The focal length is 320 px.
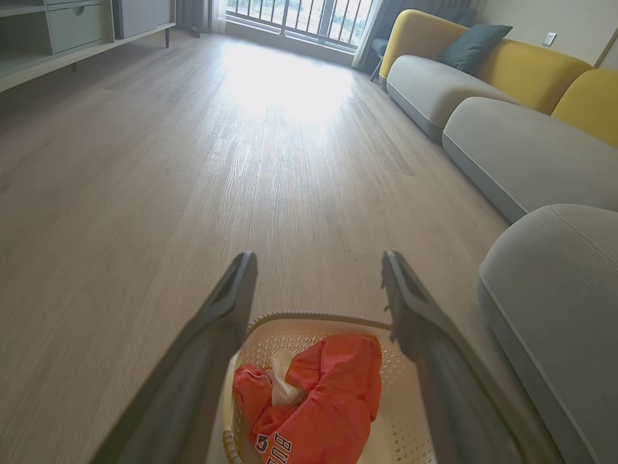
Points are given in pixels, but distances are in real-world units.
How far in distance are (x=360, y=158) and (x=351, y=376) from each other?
1154mm

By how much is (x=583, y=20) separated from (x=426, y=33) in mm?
1134

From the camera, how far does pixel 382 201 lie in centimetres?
118.1

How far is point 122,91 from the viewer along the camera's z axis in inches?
58.81

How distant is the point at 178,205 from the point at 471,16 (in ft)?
11.458

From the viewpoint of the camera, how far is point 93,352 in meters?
0.559

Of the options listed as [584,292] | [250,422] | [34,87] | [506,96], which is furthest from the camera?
[506,96]

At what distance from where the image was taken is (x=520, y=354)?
612mm

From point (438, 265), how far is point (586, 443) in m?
0.539

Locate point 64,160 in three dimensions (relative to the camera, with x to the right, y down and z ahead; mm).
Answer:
(-742, -216, 972)

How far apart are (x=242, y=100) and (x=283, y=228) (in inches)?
44.20

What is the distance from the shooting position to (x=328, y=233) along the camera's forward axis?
3.130 ft

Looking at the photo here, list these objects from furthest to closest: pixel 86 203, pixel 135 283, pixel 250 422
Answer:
pixel 86 203 > pixel 135 283 > pixel 250 422

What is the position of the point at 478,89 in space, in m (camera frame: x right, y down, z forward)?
(0.990, -0.833, 1.745)

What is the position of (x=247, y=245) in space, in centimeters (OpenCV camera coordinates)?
(-16.2, 3.6, 84.3)

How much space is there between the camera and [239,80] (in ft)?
6.768

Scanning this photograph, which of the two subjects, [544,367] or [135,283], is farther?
[135,283]

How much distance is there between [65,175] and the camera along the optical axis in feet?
3.017

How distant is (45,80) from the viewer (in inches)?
55.30

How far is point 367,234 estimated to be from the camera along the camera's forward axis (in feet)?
3.247

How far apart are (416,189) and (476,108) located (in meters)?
0.607

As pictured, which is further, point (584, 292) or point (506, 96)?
point (506, 96)

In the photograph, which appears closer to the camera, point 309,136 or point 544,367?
point 544,367
